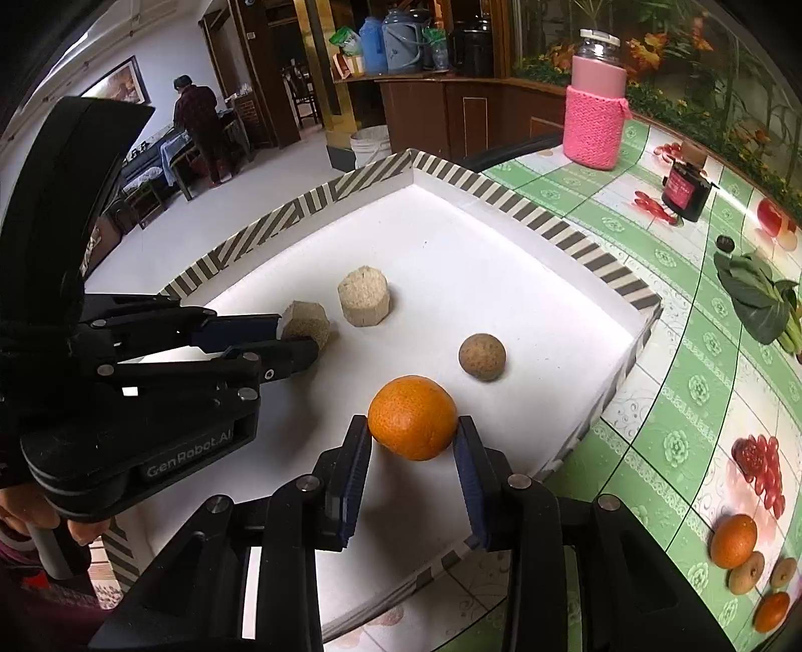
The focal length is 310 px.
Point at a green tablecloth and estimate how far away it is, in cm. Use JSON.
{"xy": [667, 381], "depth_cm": 13.7}
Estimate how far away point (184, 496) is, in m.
0.12
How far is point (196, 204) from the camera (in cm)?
231.9
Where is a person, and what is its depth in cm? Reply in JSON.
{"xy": [198, 126], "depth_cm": 188.9}
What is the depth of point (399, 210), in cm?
22.9
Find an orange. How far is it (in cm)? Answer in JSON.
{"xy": [411, 418], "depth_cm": 10.4}
